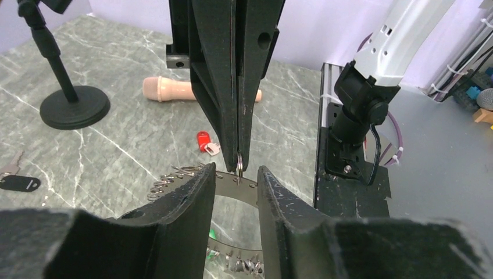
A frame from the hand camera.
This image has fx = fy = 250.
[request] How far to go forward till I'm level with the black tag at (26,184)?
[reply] 0.087 m
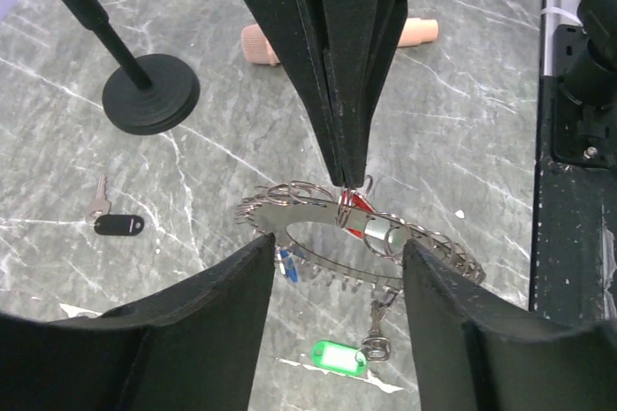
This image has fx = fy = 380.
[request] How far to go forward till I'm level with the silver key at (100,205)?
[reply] 0.164 m
